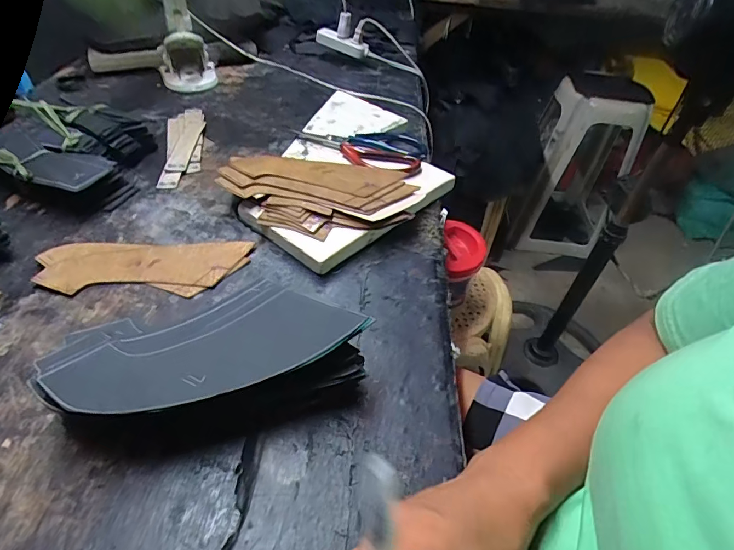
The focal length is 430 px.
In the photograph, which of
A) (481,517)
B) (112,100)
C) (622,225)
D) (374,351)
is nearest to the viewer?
(481,517)

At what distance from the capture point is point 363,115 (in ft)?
2.048

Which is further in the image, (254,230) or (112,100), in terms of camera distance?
(112,100)

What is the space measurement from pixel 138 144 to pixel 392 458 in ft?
1.575

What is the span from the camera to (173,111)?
65.0cm

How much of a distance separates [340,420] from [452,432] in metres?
0.082

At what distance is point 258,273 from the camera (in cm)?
41.6

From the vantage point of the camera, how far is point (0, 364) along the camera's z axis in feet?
1.089

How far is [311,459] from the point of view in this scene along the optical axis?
29.5 cm

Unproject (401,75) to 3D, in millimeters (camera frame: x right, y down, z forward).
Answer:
(62, -357, 773)

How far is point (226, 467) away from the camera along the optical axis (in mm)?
288

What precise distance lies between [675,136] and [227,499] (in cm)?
89.8

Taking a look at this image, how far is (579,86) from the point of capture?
4.208ft

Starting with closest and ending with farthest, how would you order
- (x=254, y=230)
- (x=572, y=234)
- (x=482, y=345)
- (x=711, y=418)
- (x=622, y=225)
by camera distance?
(x=711, y=418) < (x=254, y=230) < (x=482, y=345) < (x=622, y=225) < (x=572, y=234)

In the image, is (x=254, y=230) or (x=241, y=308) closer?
(x=241, y=308)

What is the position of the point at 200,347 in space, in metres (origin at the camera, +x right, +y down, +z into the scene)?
(-0.114, 0.049, 0.295)

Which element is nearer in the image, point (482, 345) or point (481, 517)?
point (481, 517)

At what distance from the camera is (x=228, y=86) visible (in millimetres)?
717

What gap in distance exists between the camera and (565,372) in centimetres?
119.3

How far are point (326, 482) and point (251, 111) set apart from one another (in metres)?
0.558

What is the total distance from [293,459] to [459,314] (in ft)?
1.856

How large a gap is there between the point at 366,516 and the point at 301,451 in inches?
2.38

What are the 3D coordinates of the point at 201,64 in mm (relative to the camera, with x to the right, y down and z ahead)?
(-284, -362, 743)
